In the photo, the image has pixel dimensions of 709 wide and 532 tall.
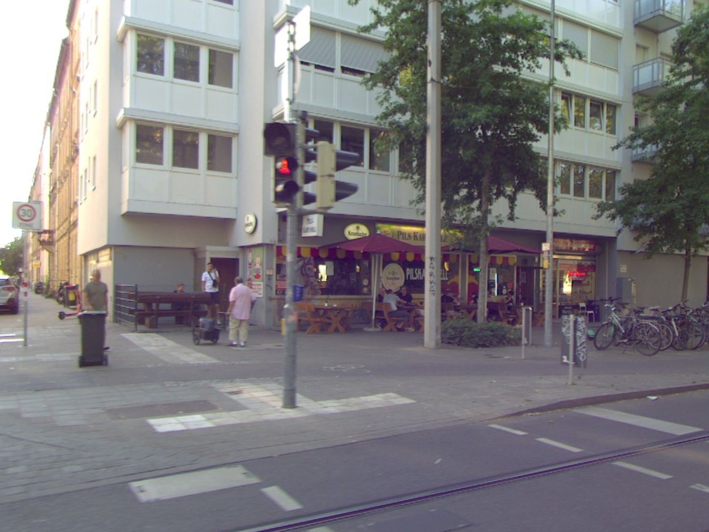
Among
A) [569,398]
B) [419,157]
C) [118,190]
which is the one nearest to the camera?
[569,398]

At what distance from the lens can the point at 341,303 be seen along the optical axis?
17.1 metres

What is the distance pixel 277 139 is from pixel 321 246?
1196 centimetres

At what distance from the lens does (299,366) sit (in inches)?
384

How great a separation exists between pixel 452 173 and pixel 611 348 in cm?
594

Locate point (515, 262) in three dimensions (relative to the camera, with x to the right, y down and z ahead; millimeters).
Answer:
(6424, -149, 23339)

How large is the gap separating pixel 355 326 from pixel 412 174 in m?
5.19

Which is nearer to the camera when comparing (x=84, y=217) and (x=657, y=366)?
(x=657, y=366)

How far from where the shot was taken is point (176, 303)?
18137 millimetres

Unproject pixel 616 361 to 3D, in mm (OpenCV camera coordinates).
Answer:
(5027, 1754, 11191)

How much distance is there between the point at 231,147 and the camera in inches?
766

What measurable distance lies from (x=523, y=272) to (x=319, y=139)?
18227 millimetres

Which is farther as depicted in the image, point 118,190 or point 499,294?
point 499,294

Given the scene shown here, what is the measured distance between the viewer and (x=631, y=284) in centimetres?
2513

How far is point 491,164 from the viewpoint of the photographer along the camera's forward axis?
16470 mm

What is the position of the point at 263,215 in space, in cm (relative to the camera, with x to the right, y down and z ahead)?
(-271, -145, 1749)

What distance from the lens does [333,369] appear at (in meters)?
9.59

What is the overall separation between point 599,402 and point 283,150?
5140 mm

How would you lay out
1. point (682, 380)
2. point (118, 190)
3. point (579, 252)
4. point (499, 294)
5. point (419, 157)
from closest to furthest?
1. point (682, 380)
2. point (419, 157)
3. point (118, 190)
4. point (499, 294)
5. point (579, 252)

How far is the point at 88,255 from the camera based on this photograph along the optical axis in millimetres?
24816

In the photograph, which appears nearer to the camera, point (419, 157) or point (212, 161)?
point (419, 157)

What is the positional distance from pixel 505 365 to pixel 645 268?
18590 mm

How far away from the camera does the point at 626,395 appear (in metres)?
8.12
